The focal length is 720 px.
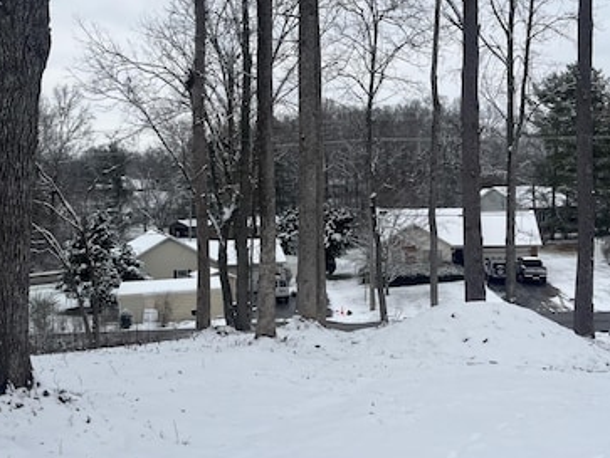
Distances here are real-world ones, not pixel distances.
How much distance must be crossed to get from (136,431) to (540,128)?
40.5 metres

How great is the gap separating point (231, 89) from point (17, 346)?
13.1m

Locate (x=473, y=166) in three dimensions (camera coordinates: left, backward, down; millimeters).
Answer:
(-2982, -12787, -1102)

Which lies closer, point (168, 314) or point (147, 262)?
point (168, 314)

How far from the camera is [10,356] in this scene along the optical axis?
205 inches

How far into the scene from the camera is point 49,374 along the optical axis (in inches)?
314

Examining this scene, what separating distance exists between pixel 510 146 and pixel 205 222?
1161cm

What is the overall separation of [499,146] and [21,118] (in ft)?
188

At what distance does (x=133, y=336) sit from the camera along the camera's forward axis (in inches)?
980

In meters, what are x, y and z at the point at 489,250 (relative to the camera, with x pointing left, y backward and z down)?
(-10.67, -41.58, 1.26)

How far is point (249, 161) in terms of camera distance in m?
16.8

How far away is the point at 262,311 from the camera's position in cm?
1135

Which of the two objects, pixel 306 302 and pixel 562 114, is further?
pixel 562 114

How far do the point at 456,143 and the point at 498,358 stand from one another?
32155 millimetres

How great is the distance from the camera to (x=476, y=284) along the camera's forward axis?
42.6ft

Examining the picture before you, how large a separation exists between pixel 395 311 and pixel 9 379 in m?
25.9

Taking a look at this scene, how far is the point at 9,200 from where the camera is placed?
5.16 m

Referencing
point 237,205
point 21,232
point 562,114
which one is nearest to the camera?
point 21,232

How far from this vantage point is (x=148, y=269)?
125ft

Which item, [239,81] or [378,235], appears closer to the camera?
[239,81]

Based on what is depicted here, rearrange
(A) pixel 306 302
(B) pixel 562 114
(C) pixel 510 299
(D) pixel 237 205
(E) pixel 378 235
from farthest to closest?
1. (B) pixel 562 114
2. (E) pixel 378 235
3. (C) pixel 510 299
4. (D) pixel 237 205
5. (A) pixel 306 302

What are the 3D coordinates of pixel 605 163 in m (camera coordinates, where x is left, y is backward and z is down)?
(-18.55, -44.51, -4.04)

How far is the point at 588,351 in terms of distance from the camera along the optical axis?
10896 mm
